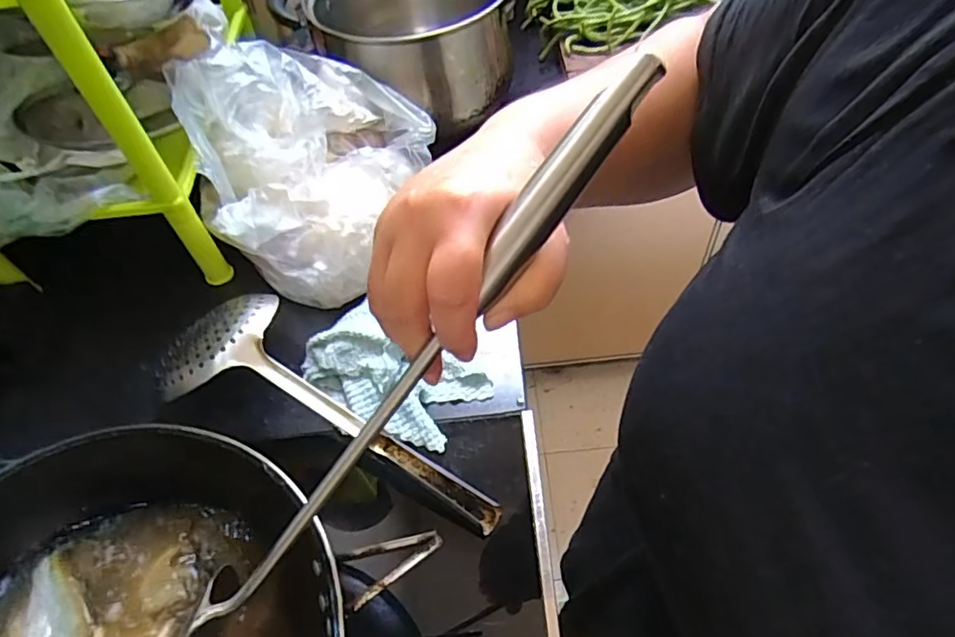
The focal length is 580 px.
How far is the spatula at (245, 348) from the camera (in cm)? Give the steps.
Endpoints: (158, 367), (500, 513)
Actual span ≈ 33.4 cm
Span in the image = √((500 − 158)² + (513 − 367)²) = 372 px
Depth = focal length × actual span ÷ span in the image = 580 × 33.4 ÷ 372 = 52.1 cm
